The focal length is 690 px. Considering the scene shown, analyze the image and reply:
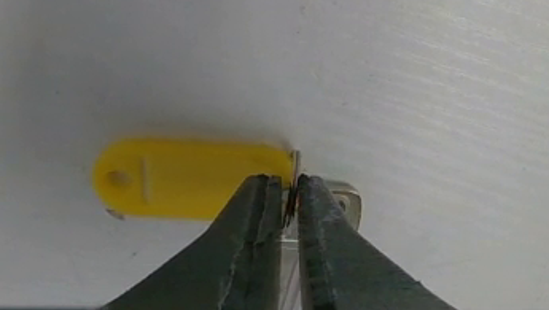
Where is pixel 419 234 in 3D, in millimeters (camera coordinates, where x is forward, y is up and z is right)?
(174, -20, 36)

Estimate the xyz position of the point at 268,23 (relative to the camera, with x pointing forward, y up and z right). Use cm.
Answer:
(14.1, 2.7, -0.1)

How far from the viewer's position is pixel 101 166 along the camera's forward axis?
0.524 feet

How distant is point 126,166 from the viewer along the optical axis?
0.522 ft

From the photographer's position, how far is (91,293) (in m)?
0.19

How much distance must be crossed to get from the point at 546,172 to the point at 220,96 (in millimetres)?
79

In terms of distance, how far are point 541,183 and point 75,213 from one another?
11.3cm

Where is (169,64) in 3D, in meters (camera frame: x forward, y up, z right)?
(0.147, 0.019, -0.022)

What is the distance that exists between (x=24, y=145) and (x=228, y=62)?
0.05m

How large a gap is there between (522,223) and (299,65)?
72 mm

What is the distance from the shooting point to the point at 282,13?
0.14 meters

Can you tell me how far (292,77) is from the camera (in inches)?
5.84

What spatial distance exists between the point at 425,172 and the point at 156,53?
0.07 metres

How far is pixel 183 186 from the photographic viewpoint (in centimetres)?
16.0

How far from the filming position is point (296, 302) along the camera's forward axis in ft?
0.60

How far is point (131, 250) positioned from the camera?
0.583 ft

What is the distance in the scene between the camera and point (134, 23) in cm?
14.1

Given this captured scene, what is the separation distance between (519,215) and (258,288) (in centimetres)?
10.1
